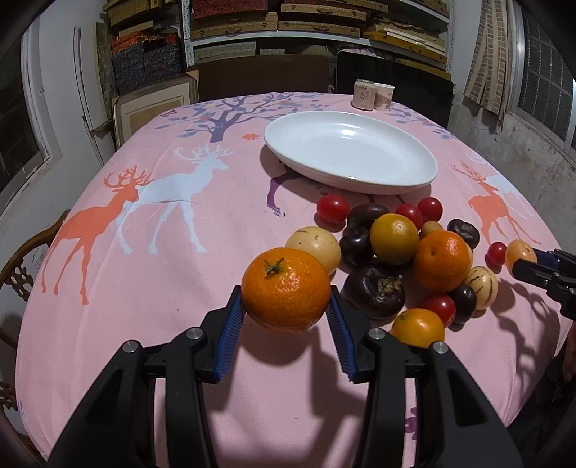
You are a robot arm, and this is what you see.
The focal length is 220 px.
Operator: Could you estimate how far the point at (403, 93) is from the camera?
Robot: 1.134 meters
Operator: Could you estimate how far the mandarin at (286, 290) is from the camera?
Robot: 0.094 meters
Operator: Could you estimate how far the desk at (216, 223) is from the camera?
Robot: 0.209 meters
